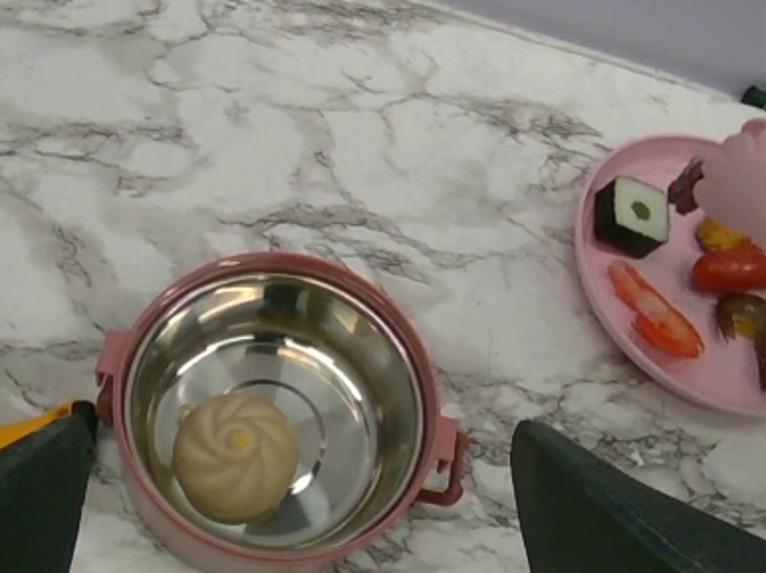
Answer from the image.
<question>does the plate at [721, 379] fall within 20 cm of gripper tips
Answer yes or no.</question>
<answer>no</answer>
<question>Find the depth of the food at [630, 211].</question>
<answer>47.7 cm</answer>
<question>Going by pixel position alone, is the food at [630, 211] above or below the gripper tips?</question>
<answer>above</answer>
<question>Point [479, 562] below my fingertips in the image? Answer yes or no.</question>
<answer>yes</answer>
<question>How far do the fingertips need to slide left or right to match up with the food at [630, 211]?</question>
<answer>18.9 cm to the right</answer>
